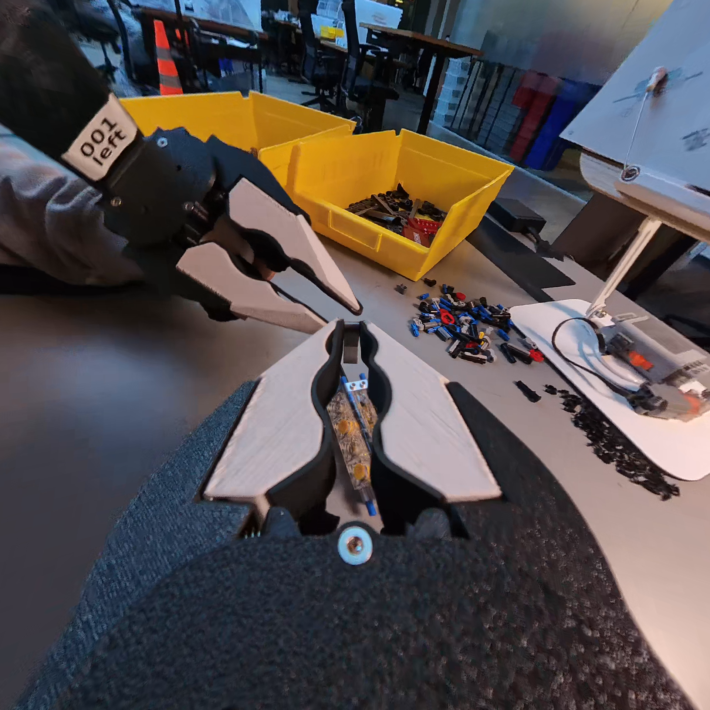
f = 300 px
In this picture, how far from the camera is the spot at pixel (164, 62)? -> 189 centimetres
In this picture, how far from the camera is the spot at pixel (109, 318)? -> 26 centimetres
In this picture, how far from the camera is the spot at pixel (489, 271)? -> 44 centimetres
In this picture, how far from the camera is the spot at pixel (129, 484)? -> 18 centimetres
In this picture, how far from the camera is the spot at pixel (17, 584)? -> 14 centimetres
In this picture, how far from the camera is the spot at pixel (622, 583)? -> 19 centimetres
